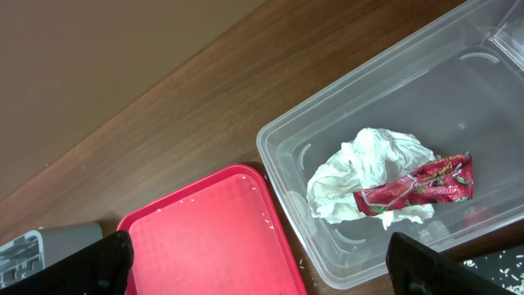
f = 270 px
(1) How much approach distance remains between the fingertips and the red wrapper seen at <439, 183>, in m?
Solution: 0.179 m.
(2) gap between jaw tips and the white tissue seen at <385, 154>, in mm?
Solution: 270 mm.
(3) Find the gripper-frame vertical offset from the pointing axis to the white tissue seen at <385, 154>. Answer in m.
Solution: 0.069 m down.
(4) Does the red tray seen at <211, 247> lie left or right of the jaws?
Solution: Left.
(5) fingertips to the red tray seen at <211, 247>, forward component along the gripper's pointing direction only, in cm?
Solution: 23.8 cm.
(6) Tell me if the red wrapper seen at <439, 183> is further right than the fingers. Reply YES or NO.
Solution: YES.
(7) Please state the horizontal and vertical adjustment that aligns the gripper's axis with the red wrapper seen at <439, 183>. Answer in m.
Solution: 0.199 m right / 0.088 m down.
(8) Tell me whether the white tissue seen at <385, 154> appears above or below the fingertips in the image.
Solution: Above.
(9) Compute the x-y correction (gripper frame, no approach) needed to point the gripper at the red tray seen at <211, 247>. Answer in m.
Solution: 0.076 m left / 0.242 m down.
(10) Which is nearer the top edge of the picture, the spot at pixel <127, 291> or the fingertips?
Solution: The fingertips.
